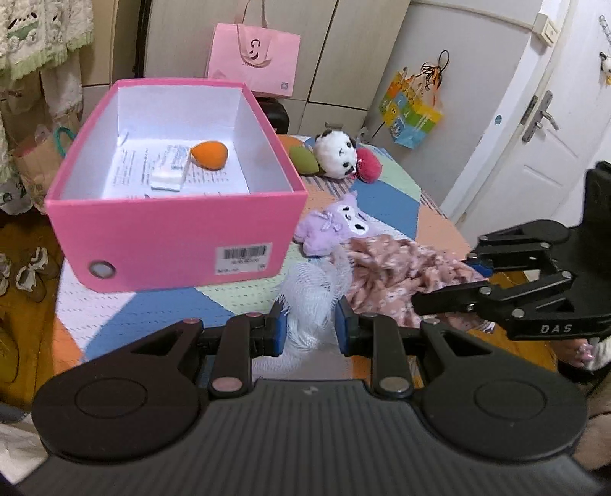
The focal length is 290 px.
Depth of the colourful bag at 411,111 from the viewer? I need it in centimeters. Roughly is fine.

92

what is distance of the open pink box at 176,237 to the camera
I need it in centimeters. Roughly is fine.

20

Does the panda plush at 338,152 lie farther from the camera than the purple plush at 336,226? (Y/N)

Y

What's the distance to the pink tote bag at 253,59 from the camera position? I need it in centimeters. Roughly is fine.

85

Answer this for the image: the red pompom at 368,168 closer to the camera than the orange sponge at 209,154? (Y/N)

N

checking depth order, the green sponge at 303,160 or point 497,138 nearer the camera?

green sponge at 303,160

